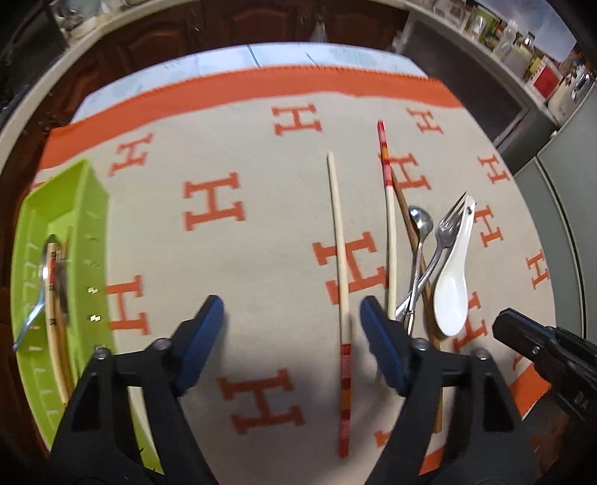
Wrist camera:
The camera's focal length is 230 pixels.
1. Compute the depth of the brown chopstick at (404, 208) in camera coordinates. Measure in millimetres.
177 millimetres.
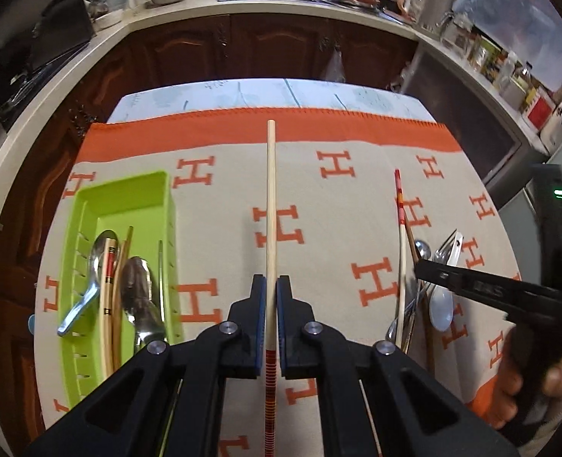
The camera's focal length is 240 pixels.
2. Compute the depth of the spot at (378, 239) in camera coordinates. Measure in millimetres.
241 millimetres.
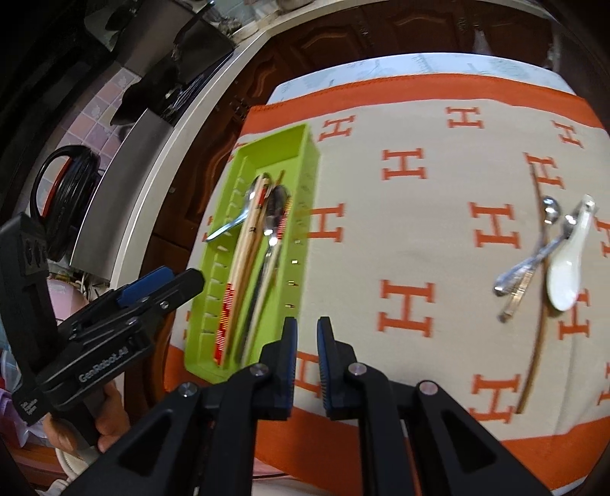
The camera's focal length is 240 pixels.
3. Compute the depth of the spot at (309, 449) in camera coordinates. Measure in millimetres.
169 millimetres.
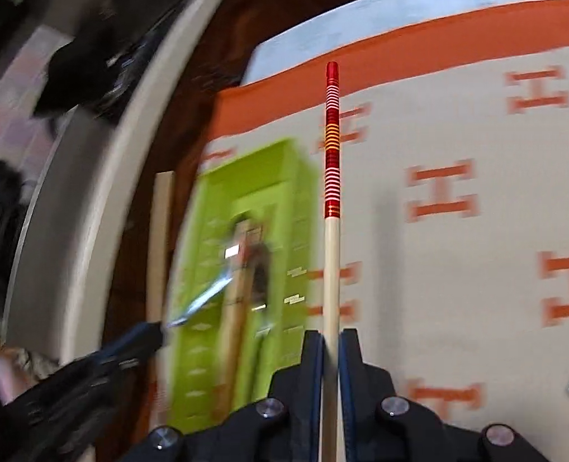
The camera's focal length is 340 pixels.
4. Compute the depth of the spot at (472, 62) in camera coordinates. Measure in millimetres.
234 millimetres.
